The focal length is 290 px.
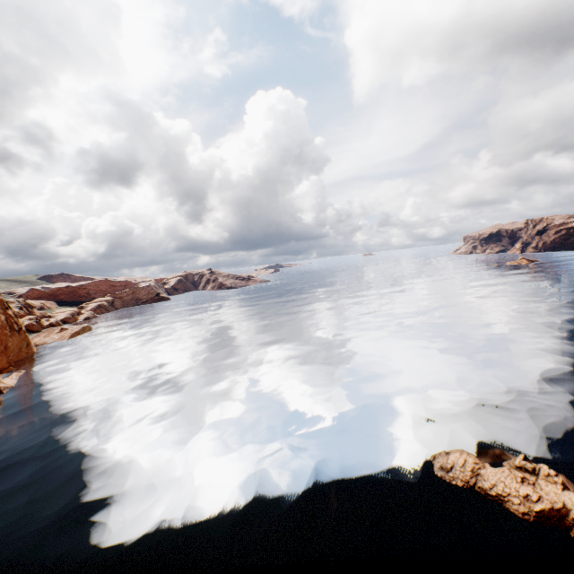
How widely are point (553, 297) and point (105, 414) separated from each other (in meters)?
64.9

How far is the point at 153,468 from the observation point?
18.0 metres

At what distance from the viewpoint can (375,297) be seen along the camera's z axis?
6731 cm

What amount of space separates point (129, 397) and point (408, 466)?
85.1 ft

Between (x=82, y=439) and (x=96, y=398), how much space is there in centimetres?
814

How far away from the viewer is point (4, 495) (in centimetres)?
1723

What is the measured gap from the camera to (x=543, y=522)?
38.6ft

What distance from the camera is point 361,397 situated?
2333cm

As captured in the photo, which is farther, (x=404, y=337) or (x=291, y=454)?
(x=404, y=337)

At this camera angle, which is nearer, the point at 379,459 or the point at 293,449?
the point at 379,459

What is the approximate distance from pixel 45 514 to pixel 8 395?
2641cm

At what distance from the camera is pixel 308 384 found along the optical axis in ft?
88.3

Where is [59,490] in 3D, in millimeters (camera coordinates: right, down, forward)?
(-13566, 12121, 17125)

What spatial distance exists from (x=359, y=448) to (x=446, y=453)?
15.6ft

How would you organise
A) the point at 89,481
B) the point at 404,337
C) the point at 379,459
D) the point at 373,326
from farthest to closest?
1. the point at 373,326
2. the point at 404,337
3. the point at 89,481
4. the point at 379,459

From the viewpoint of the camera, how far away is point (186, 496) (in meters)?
15.4

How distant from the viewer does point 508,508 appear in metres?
12.6

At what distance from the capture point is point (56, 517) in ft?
49.6

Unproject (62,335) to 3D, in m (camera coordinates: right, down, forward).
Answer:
(-49.42, 10.75, 63.12)

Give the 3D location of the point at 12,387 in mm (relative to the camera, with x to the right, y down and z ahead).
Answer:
(-34362, 12612, 35875)

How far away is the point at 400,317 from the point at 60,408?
45.1 meters

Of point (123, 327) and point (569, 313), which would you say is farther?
point (123, 327)

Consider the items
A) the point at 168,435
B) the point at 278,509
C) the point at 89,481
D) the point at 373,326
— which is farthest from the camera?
the point at 373,326
